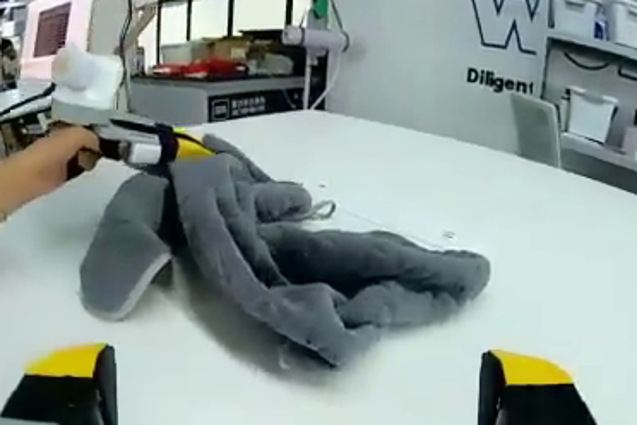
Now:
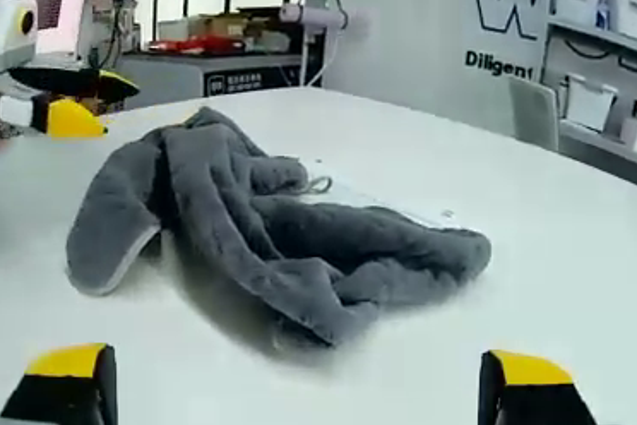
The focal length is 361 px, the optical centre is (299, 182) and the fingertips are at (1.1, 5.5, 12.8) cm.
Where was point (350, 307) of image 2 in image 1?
[353, 330]
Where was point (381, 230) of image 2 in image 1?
[382, 256]
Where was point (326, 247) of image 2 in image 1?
[329, 273]
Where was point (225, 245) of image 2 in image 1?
[232, 274]
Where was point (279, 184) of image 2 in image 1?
[283, 211]
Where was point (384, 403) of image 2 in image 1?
[386, 419]
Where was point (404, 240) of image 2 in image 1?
[405, 265]
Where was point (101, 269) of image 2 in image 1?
[115, 296]
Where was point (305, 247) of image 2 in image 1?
[310, 273]
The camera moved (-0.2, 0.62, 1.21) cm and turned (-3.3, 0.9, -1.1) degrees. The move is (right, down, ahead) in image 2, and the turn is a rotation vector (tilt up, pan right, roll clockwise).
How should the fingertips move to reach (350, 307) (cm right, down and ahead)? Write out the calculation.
In image 1: (353, 330)
Lens distortion: small
Without the rotation = (353, 330) rotated by (3.3, -0.9, 1.1) degrees = (344, 307)
Shift in x = 344 - 350 = -6 px, too small to triangulate
Depth ≈ 22.9 cm
Right of the camera ≈ 3.4 cm
Down from the camera ≈ 8.3 cm
Offset = (right, down, depth) - fingertips = (3.4, 8.3, 22.9) - (1.1, 5.5, 12.8) = (2.3, 2.8, 10.1) cm
If I closed now, would that point be between the fingertips? no
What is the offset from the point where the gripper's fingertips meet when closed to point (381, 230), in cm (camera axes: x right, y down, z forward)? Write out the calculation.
In image 1: (382, 256)
Lens distortion: small
Without the rotation = (382, 256) rotated by (3.3, -0.9, 1.1) degrees = (374, 236)
Shift in x = 374 - 381 = -7 px, too small to triangulate
Depth ≈ 27.5 cm
Right of the camera ≈ 6.4 cm
Down from the camera ≈ 3.7 cm
Offset = (right, down, depth) - fingertips = (6.4, 3.7, 27.5) - (1.1, 5.5, 12.8) = (5.3, -1.8, 14.7) cm
If I closed now, would that point be between the fingertips? no
